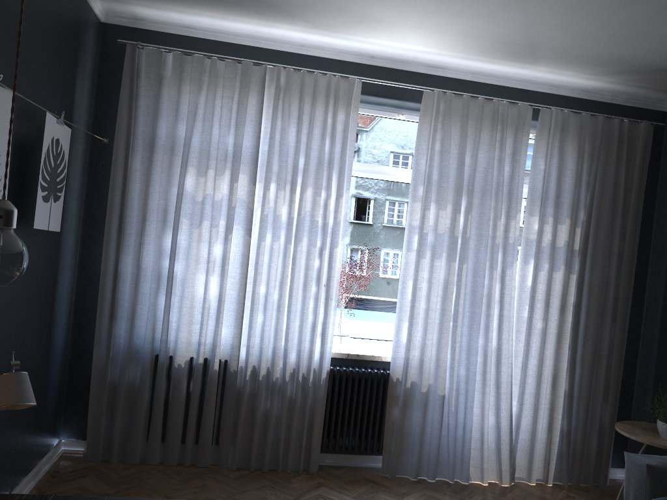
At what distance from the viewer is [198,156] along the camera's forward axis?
3897mm

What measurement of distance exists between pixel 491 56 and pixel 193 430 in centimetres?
326

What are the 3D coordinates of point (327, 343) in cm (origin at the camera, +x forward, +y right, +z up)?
(402, -4, -59)

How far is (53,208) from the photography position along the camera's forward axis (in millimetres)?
3018

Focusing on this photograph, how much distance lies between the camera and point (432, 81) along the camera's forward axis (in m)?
4.28

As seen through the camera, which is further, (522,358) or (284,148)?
(522,358)

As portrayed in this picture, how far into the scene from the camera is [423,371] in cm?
412

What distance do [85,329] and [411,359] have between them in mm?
2271

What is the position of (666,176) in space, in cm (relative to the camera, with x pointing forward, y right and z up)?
(451, 260, 64)

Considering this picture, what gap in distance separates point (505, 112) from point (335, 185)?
135 centimetres

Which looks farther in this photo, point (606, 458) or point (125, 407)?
point (606, 458)

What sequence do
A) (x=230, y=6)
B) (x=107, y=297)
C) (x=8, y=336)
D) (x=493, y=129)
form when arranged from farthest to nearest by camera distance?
(x=493, y=129) > (x=107, y=297) > (x=230, y=6) > (x=8, y=336)

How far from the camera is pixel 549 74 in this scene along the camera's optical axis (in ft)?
13.7

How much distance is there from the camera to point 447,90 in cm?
431

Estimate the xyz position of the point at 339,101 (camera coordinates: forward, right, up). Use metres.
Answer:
(4.02, 0.04, 1.10)

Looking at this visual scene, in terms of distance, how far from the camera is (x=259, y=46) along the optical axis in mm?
4076

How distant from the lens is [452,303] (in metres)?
4.14

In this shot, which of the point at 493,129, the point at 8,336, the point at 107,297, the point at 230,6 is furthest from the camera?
the point at 493,129

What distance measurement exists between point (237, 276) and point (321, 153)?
3.35 ft

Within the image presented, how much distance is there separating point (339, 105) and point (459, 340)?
187 cm

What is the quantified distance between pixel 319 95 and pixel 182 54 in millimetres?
946

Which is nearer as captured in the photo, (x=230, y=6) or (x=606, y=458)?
(x=230, y=6)

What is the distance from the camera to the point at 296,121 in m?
3.97
